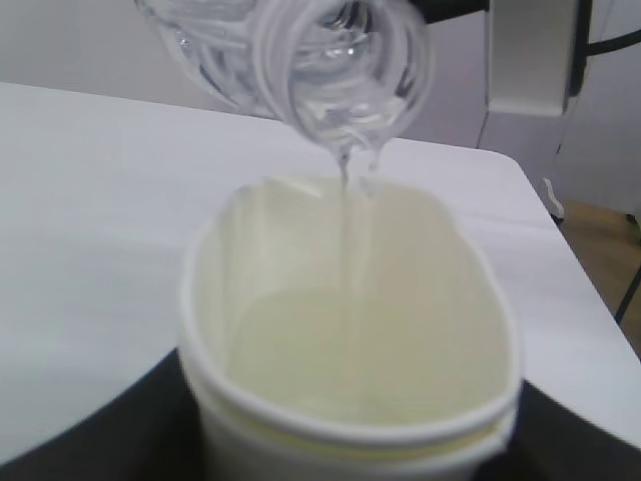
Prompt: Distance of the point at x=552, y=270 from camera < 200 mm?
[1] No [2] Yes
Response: 1

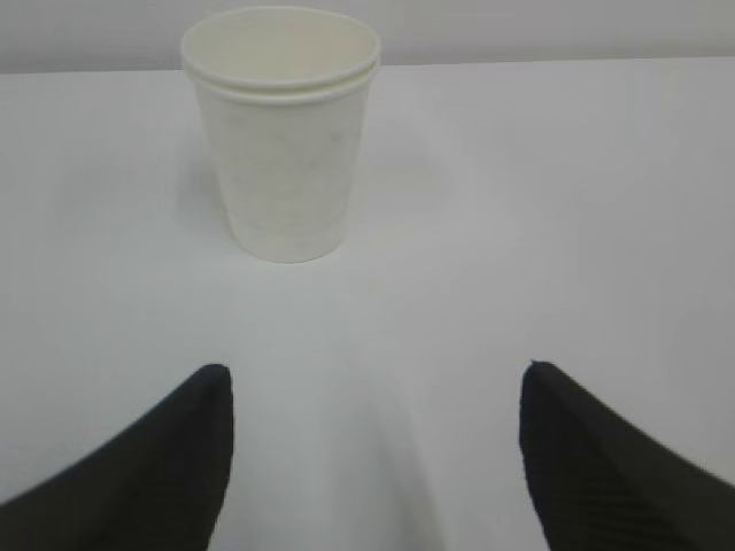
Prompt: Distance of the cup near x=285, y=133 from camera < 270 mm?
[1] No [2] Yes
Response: 2

